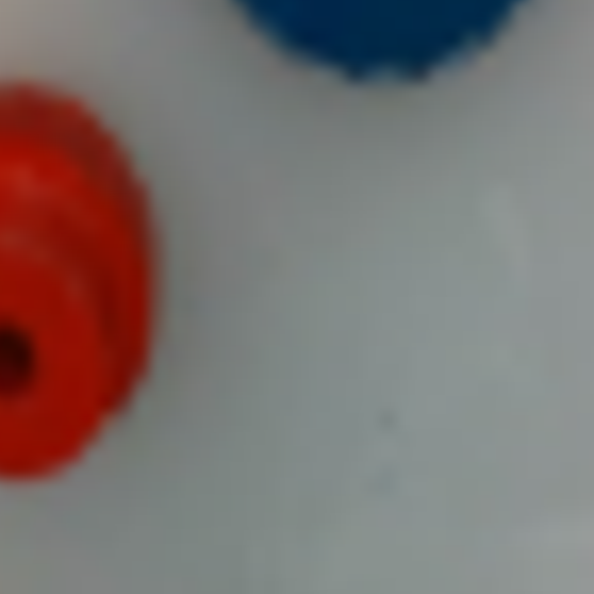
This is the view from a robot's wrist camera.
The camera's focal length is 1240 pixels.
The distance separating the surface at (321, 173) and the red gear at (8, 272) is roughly 8.5 cm.
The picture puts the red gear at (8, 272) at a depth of 29.4 cm.
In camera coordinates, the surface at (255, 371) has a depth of 34.4 cm.
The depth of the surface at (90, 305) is 29.8 cm.
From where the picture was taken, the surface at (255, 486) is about 35.8 cm away.
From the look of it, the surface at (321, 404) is 34.5 cm from the camera.
